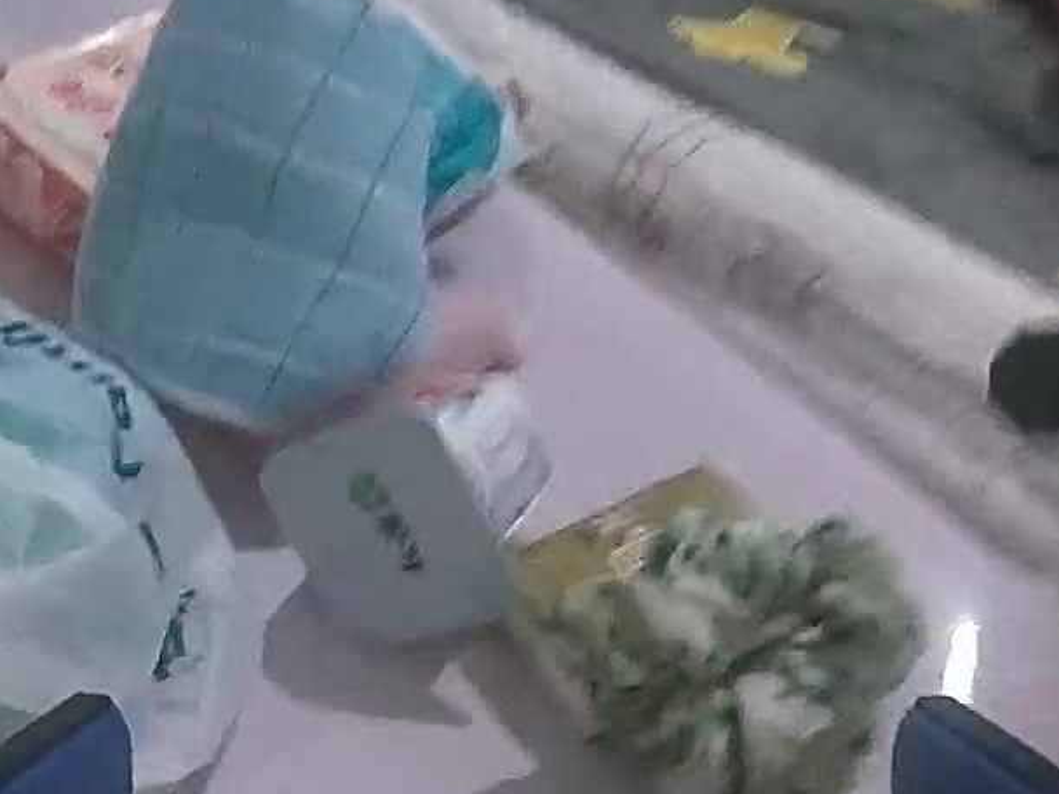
To place the red-and-white pack at pixel (40, 127) at the green-and-white scrunchie at pixel (728, 676), the robot would have to move it horizontally to the right in the image.
Horizontal move in the image needed to bring the blue quilted cloth at pixel (258, 215) to the red-and-white pack at pixel (40, 127): left.
the green-and-white scrunchie at pixel (728, 676) is the destination; in depth from the camera, the red-and-white pack at pixel (40, 127) goes closer
Vertical direction in the photo, the blue quilted cloth at pixel (258, 215) to the green-and-white scrunchie at pixel (728, 676): down.
Looking at the image, the red-and-white pack at pixel (40, 127) is positioned relative to the green-and-white scrunchie at pixel (728, 676) in this vertical direction: up.
